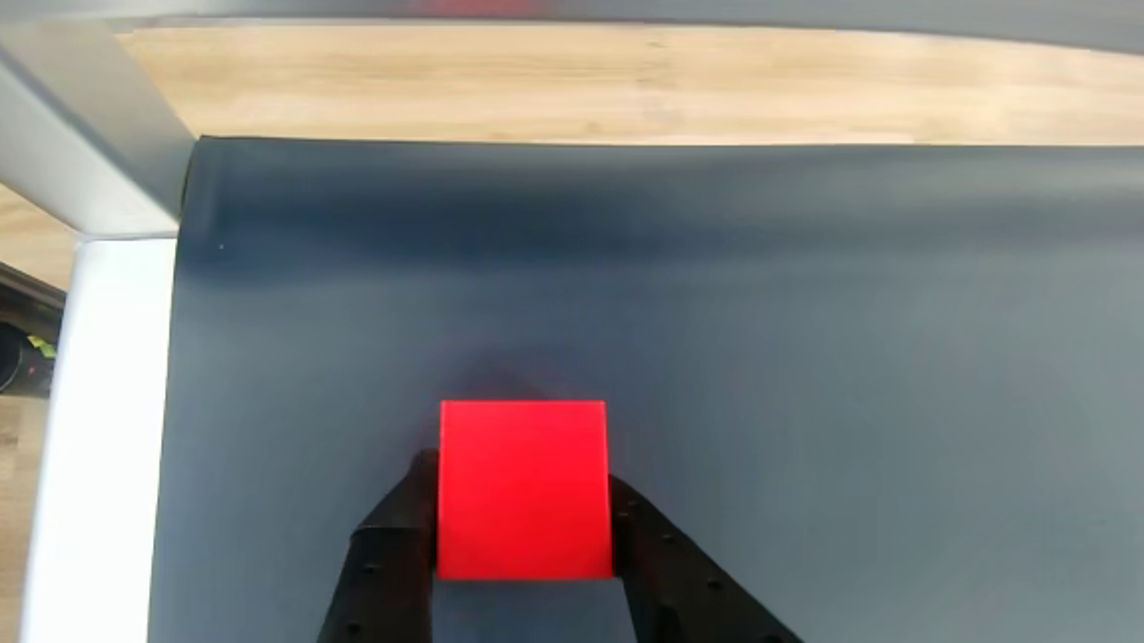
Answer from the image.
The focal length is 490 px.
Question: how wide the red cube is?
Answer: ~36 millimeters

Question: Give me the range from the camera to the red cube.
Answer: ~102 millimeters

